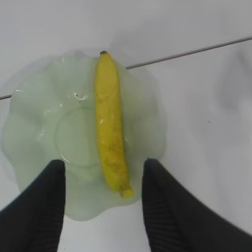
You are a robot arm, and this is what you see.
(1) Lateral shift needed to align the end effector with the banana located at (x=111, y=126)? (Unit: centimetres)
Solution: My estimate is 1.3 cm to the right.
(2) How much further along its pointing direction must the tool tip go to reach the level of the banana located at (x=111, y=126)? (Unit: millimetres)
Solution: 251 mm.
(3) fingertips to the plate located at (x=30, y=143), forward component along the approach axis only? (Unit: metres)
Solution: Still 0.247 m.
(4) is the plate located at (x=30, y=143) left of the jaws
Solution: yep
